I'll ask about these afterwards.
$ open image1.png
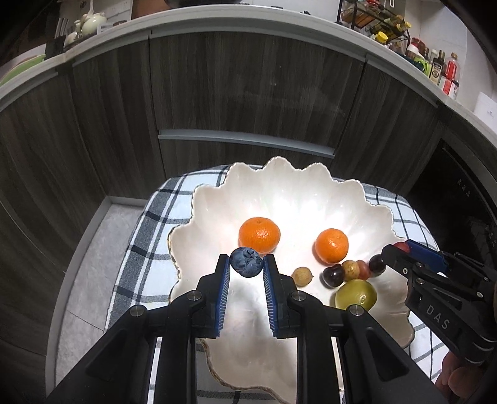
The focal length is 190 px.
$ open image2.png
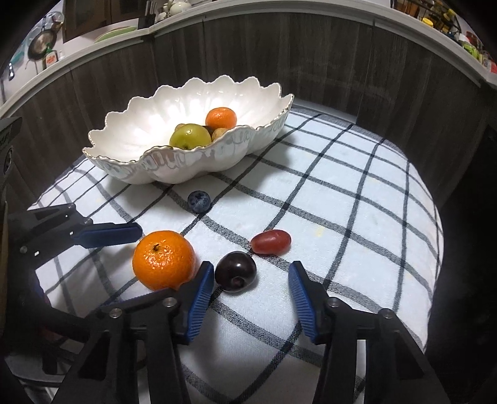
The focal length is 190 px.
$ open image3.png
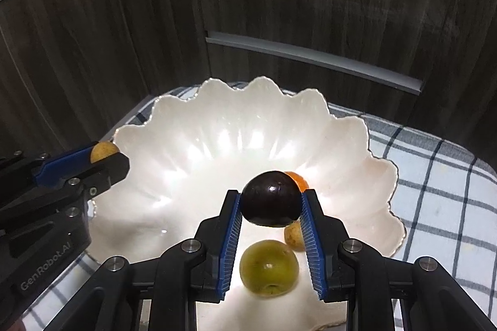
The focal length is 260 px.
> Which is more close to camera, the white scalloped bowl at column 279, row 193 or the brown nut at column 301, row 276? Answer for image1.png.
The brown nut is in front.
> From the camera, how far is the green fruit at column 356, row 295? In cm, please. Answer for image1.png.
The camera is 15.4 centimetres from the green fruit at column 356, row 295.
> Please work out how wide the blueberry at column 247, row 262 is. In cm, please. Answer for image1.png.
Something like 2.2 centimetres.
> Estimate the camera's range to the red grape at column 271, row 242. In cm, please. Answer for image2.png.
13.7 centimetres from the camera.
